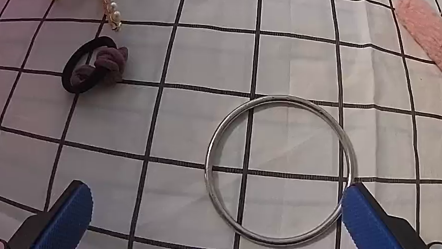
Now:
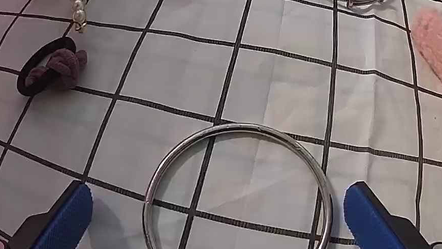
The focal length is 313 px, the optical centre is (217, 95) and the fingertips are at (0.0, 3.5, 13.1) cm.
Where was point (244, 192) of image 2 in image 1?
[284, 150]
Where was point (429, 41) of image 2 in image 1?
[411, 17]
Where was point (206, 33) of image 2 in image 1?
[229, 24]
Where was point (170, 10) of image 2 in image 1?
[194, 5]
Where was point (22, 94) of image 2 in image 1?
[69, 93]
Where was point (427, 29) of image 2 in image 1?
[408, 7]
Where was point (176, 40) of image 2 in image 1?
[205, 32]
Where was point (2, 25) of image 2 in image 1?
[27, 30]
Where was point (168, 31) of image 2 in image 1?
[197, 24]
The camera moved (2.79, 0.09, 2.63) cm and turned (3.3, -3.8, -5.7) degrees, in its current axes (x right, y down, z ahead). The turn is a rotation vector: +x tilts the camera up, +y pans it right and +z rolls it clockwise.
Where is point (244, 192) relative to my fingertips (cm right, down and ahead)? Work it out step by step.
Same point in image 1: (284, 150)
Lens distortion: small
With the camera's turn undone = (284, 150) rotated by (-3.3, 3.8, 5.7) degrees = (300, 177)
Parallax in x = 300 − 244 = 56 px
Pixels from centre = 300 − 217 = 83 px
Depth = (focal length × move right − pixels from centre × move ahead) ÷ parallax = (313 × 2.79 − 83 × 2.63) ÷ 56 = (873.27 − 218.29) ÷ 56 = 654.98 ÷ 56 = 11.7 cm
Right of the camera ≈ 1.0 cm
Down from the camera ≈ 3.8 cm
From the fingertips = (right, down, depth) − fingertips = (1.0, 3.8, 11.7) − (0.0, 3.5, 13.1) = (1.0, 0.3, -1.4) cm
Is that point where the fingertips would close? yes
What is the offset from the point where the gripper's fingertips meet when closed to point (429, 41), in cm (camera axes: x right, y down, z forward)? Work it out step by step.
Same point in image 1: (411, 17)
Lens distortion: too large to triangulate
Depth by eye ≈ 13.6 cm
Right of the camera ≈ 11.2 cm
Down from the camera ≈ -2.9 cm
From the fingertips = (right, down, depth) − fingertips = (11.2, -2.9, 13.6) − (0.0, 3.5, 13.1) = (11.2, -6.4, 0.5) cm
Is that point where the fingertips would close? no
